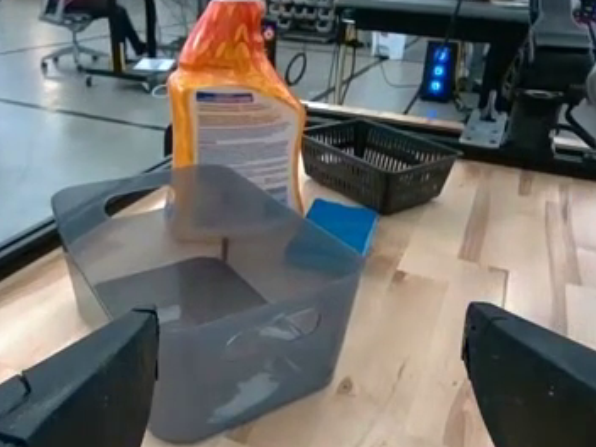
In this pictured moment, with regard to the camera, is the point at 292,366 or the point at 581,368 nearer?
the point at 581,368

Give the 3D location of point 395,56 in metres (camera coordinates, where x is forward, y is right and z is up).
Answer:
(5.181, 0.895, 1.550)

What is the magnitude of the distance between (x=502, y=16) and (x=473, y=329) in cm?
110.6

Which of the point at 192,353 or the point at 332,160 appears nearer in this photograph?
the point at 192,353

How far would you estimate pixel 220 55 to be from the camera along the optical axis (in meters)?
0.432

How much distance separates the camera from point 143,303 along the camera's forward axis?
40.1 centimetres

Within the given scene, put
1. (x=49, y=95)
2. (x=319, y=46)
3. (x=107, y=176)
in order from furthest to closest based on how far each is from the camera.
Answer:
(x=319, y=46)
(x=49, y=95)
(x=107, y=176)

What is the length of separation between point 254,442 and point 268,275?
139 millimetres

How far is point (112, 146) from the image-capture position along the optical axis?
3223 mm

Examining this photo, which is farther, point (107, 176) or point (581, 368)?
point (107, 176)

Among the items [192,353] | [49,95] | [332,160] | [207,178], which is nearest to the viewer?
[192,353]

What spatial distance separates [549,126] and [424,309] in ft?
1.289

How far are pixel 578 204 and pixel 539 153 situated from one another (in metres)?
0.112

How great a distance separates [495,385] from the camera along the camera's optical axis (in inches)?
3.79

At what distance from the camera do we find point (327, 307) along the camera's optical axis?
11.78 inches

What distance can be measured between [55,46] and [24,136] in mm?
2291

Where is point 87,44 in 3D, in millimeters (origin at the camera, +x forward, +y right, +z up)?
(5100, -2008, 1695)

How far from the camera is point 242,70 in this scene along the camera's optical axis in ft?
1.445

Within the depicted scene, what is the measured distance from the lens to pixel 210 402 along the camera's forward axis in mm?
283

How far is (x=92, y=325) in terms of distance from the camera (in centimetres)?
36.1

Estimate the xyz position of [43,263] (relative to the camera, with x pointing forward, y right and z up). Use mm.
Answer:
(441, -212, -33)

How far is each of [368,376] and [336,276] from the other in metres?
0.069

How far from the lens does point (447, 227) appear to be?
21.62 inches
